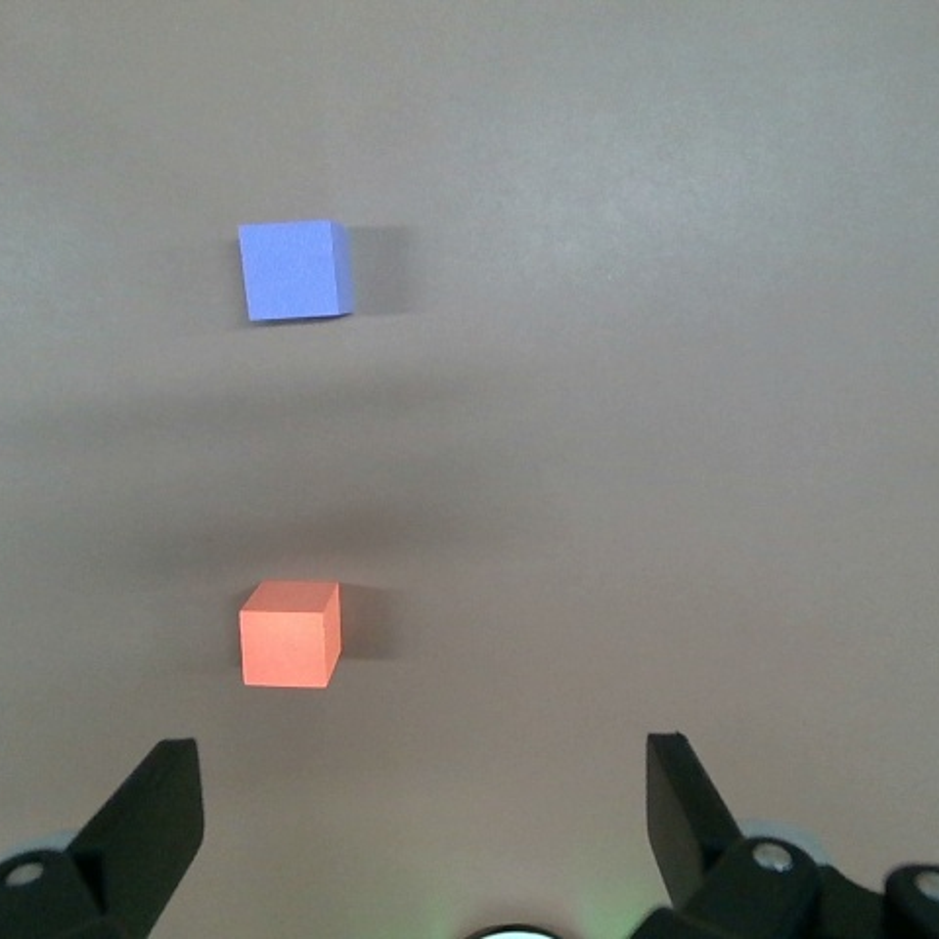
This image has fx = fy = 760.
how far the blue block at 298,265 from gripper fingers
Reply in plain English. 38.8 cm, roughly.
